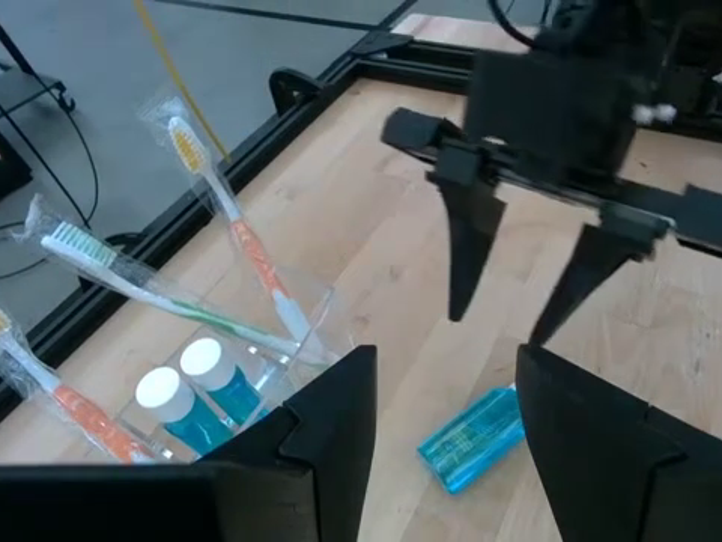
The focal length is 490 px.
(1) Should the hand be moved left or right to match up with the toothbrush near 193,152?
Solution: left
(2) Vertical offset of the white cap near 163,393 w.r.t. gripper axis, tool frame.
Solution: 3.2 inches down
(3) Quick check: fingertips to the white cap near 163,393, along the approach axis, how far?
Solution: roughly 4.2 inches
(4) Could you work out how far sideways the hand has to go to line up with the white cap near 163,393?
Solution: 5.0 inches left
(5) How far is the toothbrush near 193,152 from the tool's pointing line, up or down, in the wrist camera image?
Solution: 1.1 inches up
